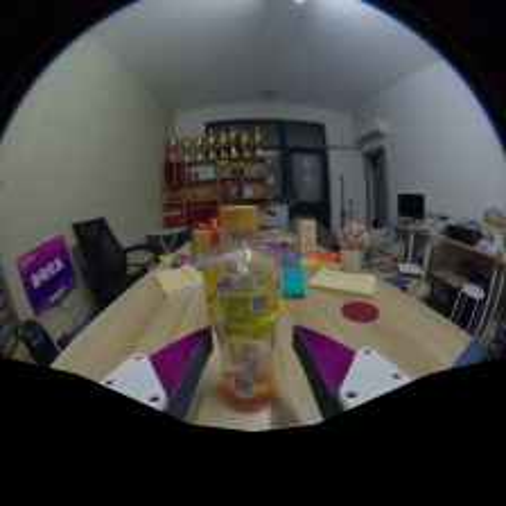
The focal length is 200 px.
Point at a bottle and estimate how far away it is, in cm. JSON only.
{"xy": [240, 274], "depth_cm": 13.8}
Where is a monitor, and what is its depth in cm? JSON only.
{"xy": [409, 206], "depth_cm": 215.2}
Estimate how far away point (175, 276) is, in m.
0.598
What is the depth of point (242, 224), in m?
0.149
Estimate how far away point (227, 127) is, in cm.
326.2
